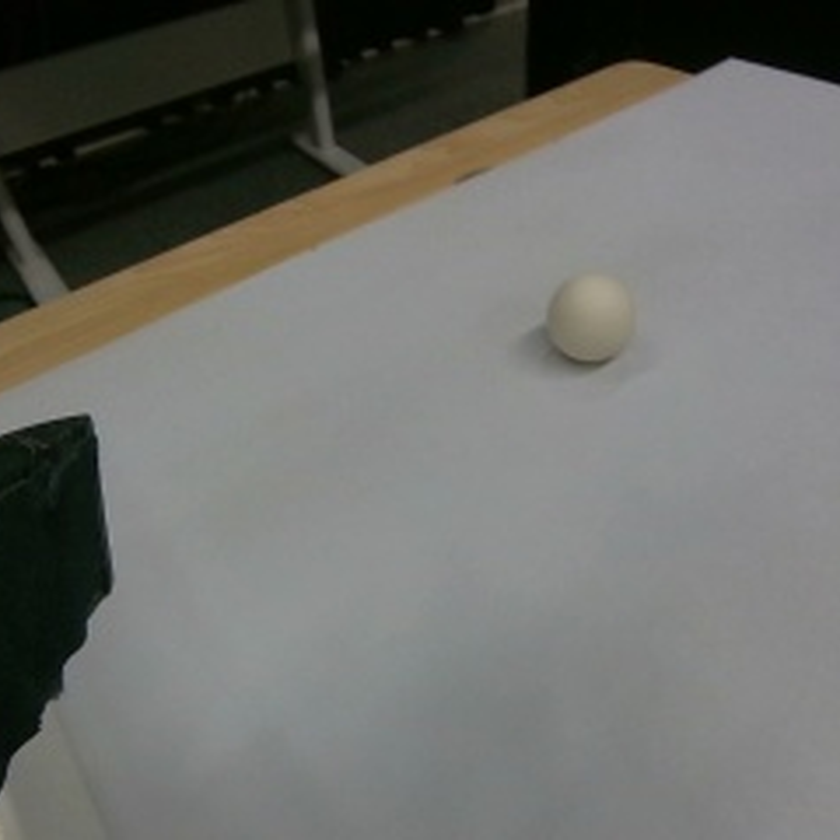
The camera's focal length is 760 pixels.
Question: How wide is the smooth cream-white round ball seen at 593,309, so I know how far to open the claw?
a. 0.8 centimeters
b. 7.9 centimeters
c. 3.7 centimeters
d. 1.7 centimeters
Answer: c

